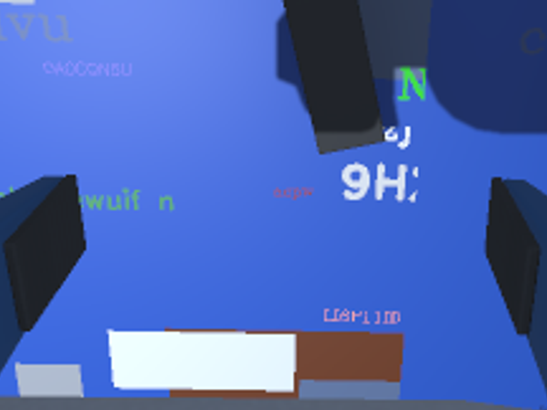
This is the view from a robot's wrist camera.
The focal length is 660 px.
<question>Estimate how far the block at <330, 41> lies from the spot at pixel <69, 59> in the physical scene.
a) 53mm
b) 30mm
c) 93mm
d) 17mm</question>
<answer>c</answer>
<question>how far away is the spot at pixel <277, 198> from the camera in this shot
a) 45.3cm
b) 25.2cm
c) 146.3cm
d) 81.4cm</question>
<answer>b</answer>
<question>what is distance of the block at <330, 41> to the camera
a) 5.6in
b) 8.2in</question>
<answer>b</answer>
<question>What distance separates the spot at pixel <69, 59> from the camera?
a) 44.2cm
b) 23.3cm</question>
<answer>b</answer>
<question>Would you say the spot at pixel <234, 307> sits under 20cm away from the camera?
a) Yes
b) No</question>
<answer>b</answer>
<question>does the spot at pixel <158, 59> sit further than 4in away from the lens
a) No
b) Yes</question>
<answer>b</answer>
